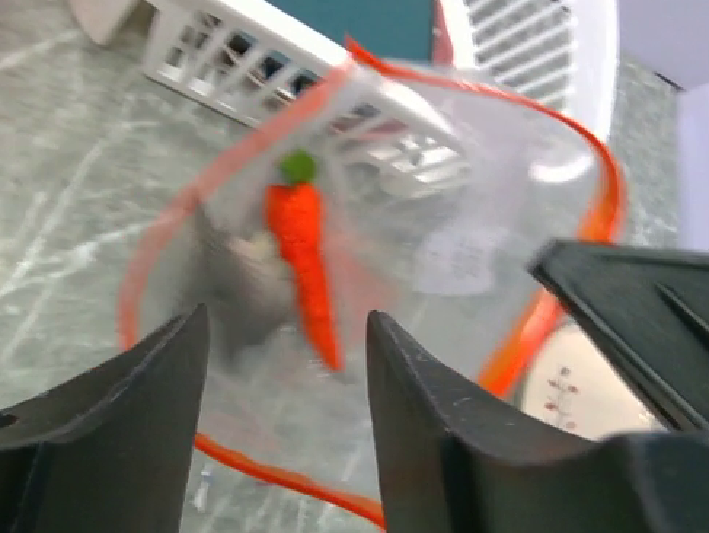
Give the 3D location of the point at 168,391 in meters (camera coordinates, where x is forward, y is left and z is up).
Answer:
(0.106, 0.035, -0.024)

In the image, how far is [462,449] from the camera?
0.07 meters

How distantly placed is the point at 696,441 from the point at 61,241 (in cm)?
38.1

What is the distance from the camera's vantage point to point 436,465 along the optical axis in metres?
0.07

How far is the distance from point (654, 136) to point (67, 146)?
2.436ft

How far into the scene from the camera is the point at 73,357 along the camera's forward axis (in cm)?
34.8

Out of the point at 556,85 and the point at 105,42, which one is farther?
the point at 556,85

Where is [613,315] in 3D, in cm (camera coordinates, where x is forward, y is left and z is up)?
(18.3, -8.0, -1.5)

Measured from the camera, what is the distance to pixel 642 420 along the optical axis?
2.179 ft

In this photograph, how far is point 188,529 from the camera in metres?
0.37

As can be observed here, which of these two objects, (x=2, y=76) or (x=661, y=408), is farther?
(x=2, y=76)

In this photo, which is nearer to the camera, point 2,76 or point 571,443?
point 571,443

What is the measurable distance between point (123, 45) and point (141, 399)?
0.38m

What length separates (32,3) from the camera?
1.184 feet

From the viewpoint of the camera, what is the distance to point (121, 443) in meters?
0.08

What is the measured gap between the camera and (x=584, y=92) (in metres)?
0.45

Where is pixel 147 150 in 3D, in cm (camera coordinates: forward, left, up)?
(39.4, 14.7, 8.2)

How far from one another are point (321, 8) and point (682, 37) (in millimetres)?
587

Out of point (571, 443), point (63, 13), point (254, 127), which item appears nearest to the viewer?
point (571, 443)

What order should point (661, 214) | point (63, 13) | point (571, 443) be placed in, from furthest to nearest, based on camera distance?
point (661, 214) > point (63, 13) > point (571, 443)

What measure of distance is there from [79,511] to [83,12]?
0.38 meters

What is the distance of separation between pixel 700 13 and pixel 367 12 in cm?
52.4

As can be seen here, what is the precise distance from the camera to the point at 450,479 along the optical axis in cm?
6.4
